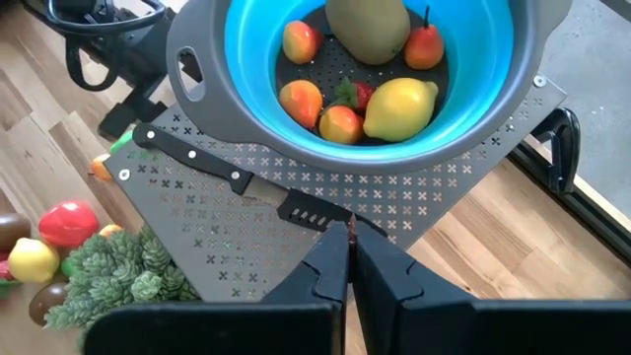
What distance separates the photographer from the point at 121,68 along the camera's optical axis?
1.056 ft

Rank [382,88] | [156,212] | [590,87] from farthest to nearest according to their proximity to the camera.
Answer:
[590,87]
[156,212]
[382,88]

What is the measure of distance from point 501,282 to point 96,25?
0.471 m

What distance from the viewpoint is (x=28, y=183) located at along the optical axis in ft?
1.340

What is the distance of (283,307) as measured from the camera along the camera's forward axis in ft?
0.109

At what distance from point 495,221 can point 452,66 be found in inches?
8.21

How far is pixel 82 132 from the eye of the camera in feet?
1.379

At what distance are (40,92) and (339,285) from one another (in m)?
0.560

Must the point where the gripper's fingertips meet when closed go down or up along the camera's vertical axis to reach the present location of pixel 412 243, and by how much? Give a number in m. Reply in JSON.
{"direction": "down", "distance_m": 0.029}

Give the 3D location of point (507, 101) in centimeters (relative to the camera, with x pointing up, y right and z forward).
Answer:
(4.1, 9.9, 17.0)

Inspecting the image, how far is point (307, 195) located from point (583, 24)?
5.609 feet

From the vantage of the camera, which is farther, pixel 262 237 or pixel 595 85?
pixel 595 85

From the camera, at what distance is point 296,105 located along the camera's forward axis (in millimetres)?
231

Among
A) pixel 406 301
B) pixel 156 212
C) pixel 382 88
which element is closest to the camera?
pixel 406 301

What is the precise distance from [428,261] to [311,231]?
0.185 metres

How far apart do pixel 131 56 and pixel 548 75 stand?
152.9cm

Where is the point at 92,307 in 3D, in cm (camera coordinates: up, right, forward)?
(-9.8, -17.2, 23.7)

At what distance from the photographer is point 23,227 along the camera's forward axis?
0.385 m

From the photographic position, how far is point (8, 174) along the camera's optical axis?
41.3 centimetres

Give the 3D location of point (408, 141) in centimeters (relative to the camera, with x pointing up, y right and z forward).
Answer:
(2.4, 5.8, 21.2)

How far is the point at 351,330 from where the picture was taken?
345mm

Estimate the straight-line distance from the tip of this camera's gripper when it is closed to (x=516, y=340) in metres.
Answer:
0.075

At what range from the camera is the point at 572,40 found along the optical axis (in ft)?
4.369

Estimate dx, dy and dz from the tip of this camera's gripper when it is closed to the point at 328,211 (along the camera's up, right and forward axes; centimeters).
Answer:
(-0.7, -0.5, 12.8)

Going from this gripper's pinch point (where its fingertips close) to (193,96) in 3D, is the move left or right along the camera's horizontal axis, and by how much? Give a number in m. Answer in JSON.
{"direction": "left", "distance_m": 0.085}

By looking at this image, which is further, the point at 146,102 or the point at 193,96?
the point at 146,102

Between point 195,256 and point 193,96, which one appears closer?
point 193,96
